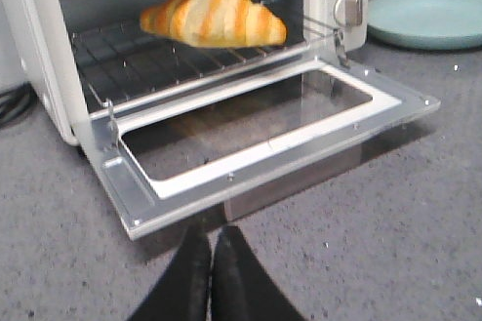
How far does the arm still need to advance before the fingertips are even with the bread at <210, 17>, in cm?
about 36.1 centimetres
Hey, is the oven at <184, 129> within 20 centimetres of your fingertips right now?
no
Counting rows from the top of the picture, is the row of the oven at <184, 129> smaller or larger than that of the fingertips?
smaller
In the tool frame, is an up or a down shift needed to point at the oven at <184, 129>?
down
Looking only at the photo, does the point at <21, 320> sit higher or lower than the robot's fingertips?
lower
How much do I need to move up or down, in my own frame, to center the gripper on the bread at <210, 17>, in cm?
0.8 centimetres up
